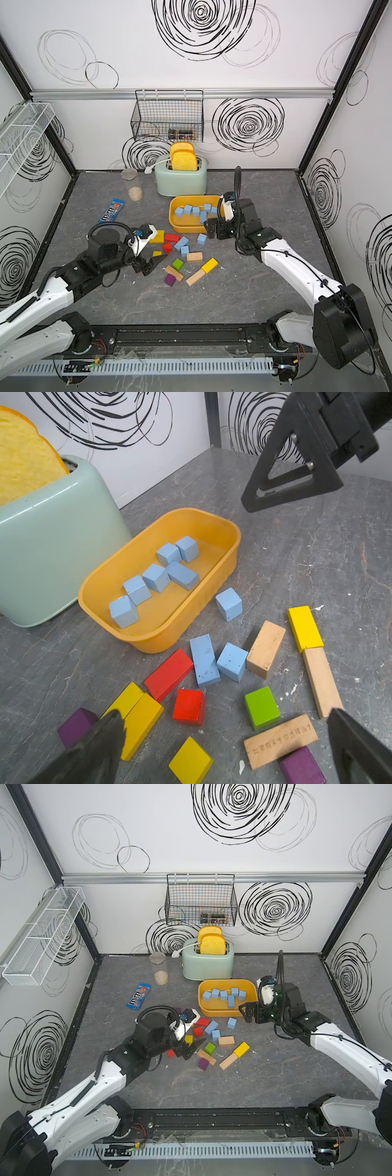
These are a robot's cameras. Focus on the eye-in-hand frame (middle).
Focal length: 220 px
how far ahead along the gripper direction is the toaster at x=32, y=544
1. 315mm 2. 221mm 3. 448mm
2. 221mm
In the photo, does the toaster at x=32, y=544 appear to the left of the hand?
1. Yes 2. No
1. Yes
